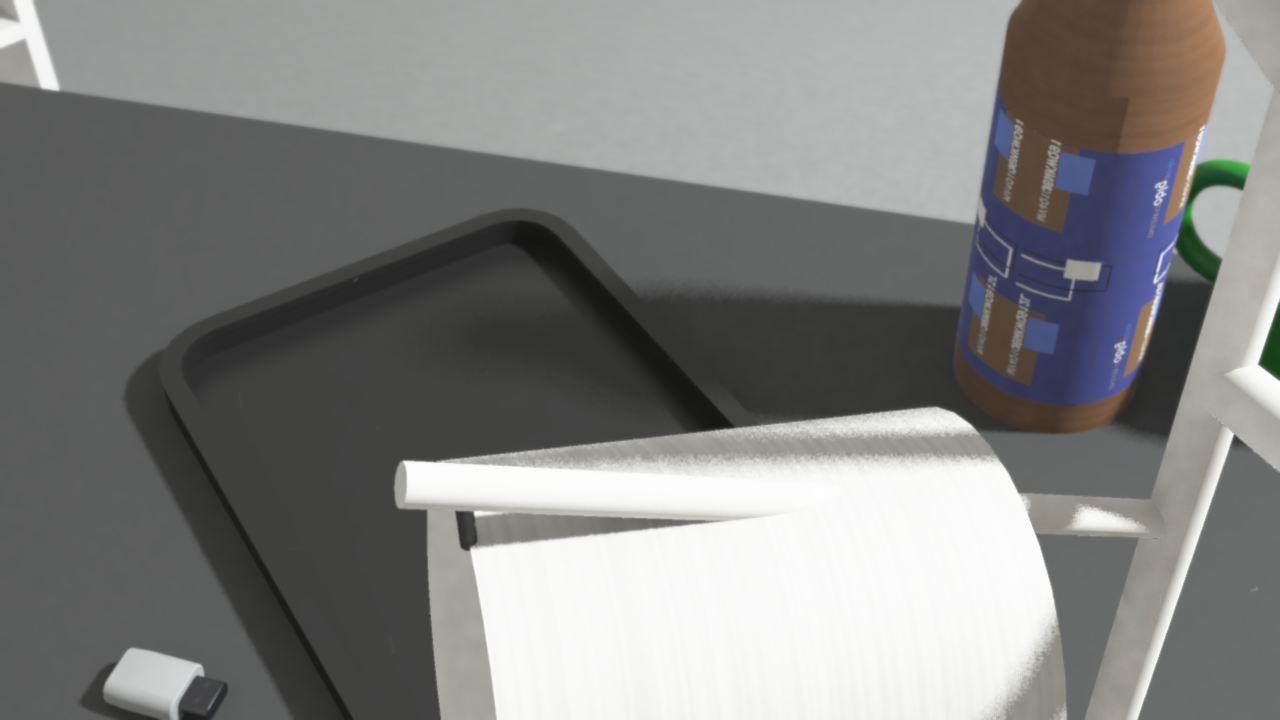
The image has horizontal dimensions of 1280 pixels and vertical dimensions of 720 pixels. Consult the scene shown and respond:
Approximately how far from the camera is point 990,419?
0.590 m

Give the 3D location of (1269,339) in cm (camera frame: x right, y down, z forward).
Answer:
(22.4, -0.7, 57.5)

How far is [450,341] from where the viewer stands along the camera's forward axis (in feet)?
2.037

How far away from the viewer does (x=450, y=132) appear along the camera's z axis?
2315 millimetres

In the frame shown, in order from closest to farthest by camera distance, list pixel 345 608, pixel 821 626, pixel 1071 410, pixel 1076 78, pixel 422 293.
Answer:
pixel 821 626 → pixel 1076 78 → pixel 345 608 → pixel 1071 410 → pixel 422 293

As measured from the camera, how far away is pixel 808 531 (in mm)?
237

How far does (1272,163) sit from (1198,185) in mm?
403

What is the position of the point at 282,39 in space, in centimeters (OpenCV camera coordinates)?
(-55.4, -49.7, 250.3)

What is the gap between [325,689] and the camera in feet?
1.666

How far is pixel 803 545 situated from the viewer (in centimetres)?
23.5

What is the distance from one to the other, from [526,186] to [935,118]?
1715 millimetres

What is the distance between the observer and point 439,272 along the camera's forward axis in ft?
2.136

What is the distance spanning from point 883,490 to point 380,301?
421 millimetres

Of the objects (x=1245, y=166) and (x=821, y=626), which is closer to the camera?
(x=821, y=626)

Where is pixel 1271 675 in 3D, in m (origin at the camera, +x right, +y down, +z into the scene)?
(0.198, 0.099, 0.506)

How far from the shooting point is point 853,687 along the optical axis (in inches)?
9.04

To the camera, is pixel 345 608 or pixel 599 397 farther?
pixel 599 397

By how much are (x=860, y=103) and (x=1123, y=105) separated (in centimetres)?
189.7

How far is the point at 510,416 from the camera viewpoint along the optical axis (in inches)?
23.25

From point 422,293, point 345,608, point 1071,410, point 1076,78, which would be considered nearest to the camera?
point 1076,78

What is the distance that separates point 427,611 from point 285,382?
4.95 inches

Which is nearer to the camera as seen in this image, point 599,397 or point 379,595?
point 379,595

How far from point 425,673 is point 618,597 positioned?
296 millimetres
